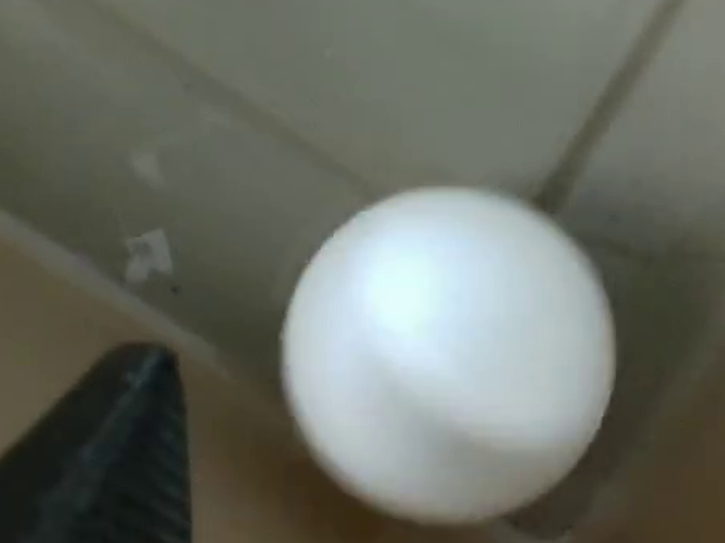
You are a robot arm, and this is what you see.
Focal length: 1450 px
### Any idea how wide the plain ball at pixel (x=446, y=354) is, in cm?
To fit around the plain ball at pixel (x=446, y=354), the fingers should spread 4.1 centimeters.

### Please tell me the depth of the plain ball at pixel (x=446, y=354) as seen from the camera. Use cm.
The plain ball at pixel (x=446, y=354) has a depth from the camera of 17.0 centimeters.

